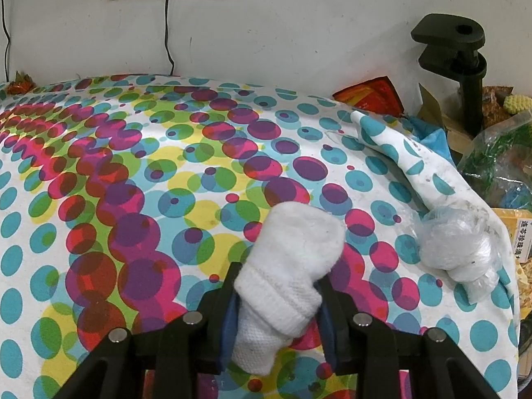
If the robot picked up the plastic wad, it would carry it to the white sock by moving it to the left in the frame.
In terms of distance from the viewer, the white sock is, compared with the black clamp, closer.
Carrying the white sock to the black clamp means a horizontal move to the right in the frame.
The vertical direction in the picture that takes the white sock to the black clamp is up.
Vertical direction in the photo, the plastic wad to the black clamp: up.
